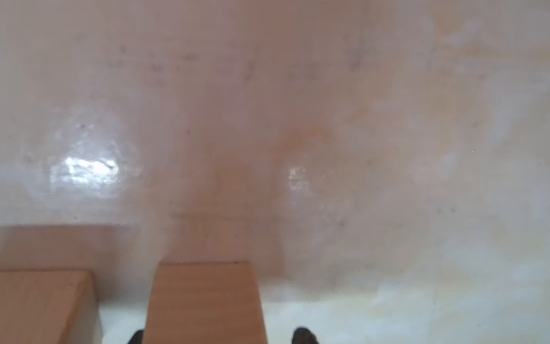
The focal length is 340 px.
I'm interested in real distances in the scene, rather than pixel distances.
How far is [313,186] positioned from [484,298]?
2.96 inches

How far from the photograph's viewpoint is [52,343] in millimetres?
73

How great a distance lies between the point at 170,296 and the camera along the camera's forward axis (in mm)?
85

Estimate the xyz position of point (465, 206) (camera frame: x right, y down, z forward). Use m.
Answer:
(0.053, 0.009, 0.108)

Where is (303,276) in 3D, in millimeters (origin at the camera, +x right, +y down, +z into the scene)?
(8, 30, 108)

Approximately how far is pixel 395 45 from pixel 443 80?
0.052 feet

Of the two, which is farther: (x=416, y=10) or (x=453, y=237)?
(x=453, y=237)

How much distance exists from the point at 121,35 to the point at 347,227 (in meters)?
0.077

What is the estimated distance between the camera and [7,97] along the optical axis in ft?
0.222

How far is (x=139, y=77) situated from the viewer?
0.239ft

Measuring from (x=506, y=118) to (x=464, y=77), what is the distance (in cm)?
1.7

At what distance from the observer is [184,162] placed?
0.276 feet

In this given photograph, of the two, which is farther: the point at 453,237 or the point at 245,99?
the point at 453,237

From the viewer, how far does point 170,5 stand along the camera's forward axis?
0.068m

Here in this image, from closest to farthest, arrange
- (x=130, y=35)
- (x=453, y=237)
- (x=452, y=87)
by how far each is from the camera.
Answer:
(x=130, y=35) < (x=452, y=87) < (x=453, y=237)

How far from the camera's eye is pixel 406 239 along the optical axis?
0.109m

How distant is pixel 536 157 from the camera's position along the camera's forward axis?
0.106m

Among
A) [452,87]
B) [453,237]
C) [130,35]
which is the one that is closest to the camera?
[130,35]

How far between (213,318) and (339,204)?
0.045m

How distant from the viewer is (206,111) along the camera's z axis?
80 millimetres

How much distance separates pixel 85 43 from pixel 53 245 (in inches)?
2.11

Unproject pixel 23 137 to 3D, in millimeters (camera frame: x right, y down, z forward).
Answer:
(-61, -8, 72)
